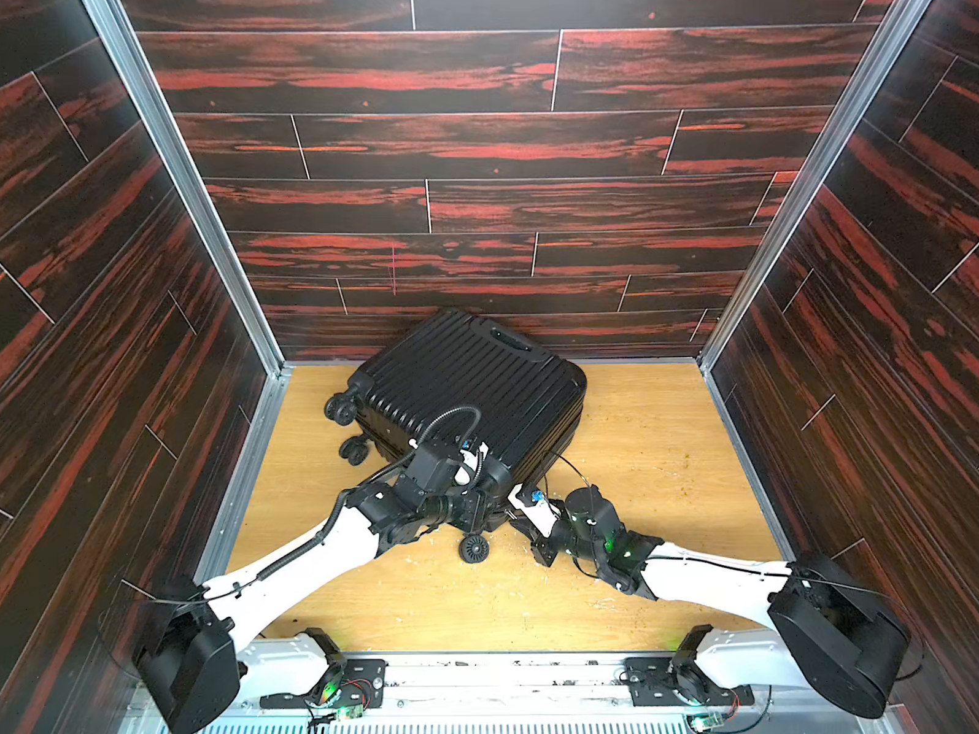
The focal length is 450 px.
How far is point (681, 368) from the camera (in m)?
1.220
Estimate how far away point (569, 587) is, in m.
0.857
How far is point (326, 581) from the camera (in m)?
0.514
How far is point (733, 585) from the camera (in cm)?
50.6
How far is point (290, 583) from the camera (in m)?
0.461
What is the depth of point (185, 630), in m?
0.458
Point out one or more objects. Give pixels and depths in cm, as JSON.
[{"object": "silver aluminium front rail", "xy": [429, 693], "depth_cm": 74.6}]
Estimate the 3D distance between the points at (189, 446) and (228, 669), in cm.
61.1
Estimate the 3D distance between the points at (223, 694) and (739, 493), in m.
0.994
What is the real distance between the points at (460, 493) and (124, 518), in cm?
54.6
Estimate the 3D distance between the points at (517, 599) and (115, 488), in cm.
70.2
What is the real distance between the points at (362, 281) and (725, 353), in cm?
95.5
